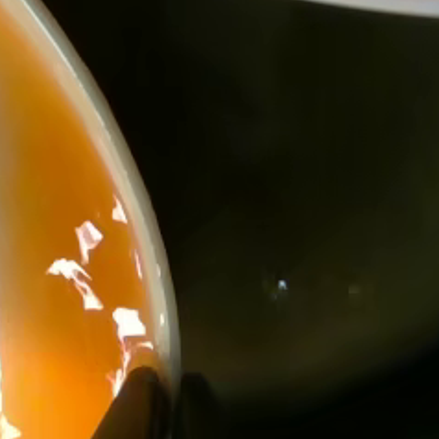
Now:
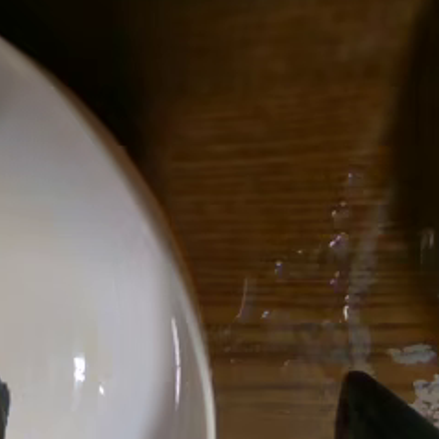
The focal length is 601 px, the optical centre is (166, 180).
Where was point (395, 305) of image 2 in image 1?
out of view
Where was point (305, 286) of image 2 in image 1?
out of view
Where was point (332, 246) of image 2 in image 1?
out of view
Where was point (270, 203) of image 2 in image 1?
out of view
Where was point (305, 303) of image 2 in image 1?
out of view
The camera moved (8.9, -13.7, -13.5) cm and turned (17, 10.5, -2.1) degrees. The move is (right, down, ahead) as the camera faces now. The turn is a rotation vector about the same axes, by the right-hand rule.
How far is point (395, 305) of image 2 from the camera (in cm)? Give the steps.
Match in image 1: out of view, so can't triangulate
Depth: about 15.8 cm
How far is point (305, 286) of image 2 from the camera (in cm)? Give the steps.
Match in image 1: out of view, so can't triangulate
Depth: about 16.2 cm
